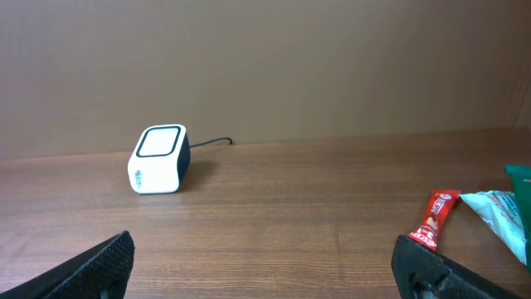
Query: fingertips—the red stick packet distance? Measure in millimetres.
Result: 373 millimeters.
